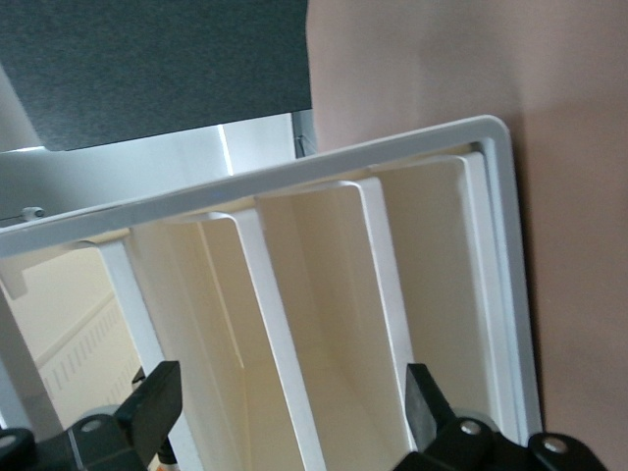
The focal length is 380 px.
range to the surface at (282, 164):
7.5 in.
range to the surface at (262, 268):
7.7 in.
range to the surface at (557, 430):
9.6 in.
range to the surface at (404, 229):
9.5 in.
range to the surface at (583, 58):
6.8 in.
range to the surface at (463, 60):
9.9 in.
